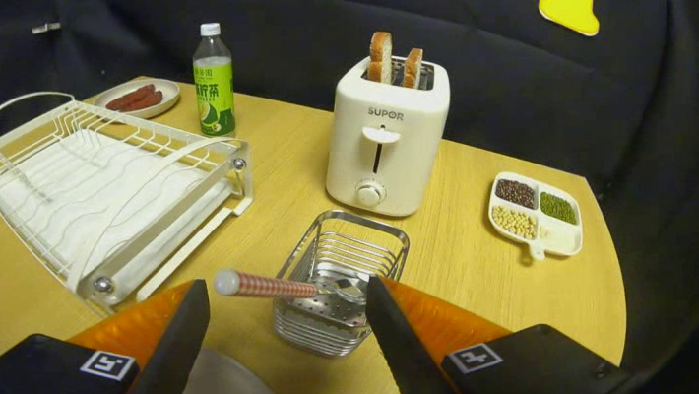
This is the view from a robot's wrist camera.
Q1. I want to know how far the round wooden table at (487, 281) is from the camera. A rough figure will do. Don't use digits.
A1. Thirteen inches.

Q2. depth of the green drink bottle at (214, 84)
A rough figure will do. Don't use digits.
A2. Sixteen inches.

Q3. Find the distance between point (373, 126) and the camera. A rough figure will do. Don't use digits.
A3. Twelve inches.

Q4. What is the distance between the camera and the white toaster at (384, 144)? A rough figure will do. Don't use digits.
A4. Thirteen inches.

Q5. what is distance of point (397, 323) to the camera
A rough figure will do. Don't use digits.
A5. Five inches.

